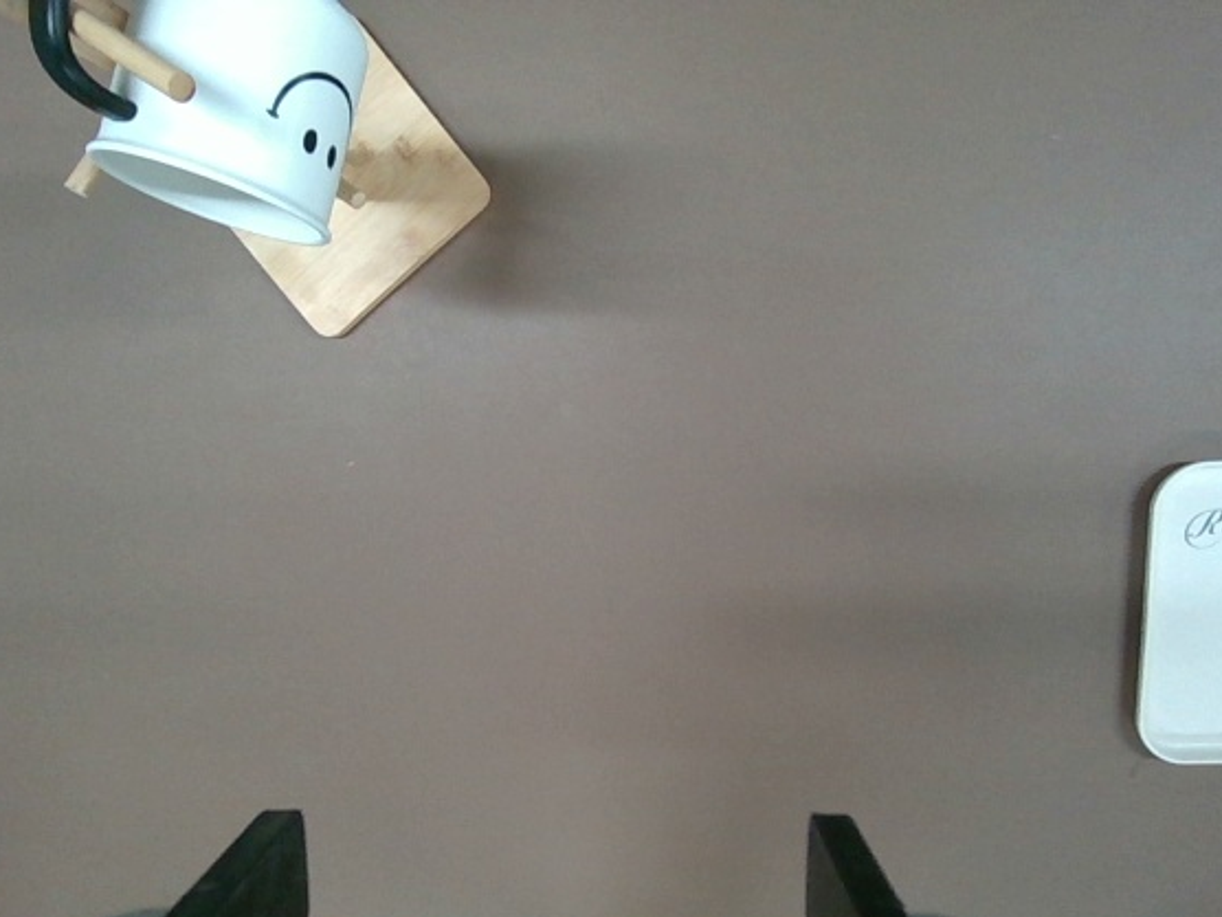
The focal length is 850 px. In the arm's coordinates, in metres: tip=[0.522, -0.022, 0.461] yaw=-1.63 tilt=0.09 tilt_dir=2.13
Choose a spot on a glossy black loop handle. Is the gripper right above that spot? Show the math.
Glossy black loop handle: pixel (49, 45)
Going straight down, the gripper lands at: (646, 531)
Error right in the image ≈ -0.189 m
Error up in the image ≈ 0.214 m
Image right, in the arm's axes = (cos(yaw), sin(yaw)) = (cos(-1.63), sin(-1.63)) = (-0.059, -0.998)
Image up, in the arm's axes = (-sin(yaw), cos(yaw)) = (0.998, -0.059)
Move = error right × image right + error up × image up = -0.189 × (-0.059, -0.998) + 0.214 × (0.998, -0.059) = (0.225, 0.176) m
Goal = tip + move = (0.522, -0.022) + (0.225, 0.176) = (0.747, 0.154) m
Length of the move = √(0.225² + 0.176²) = 0.286 m
Lined up (within 0.02 m)? 0.286 ≥ 0.02, so no
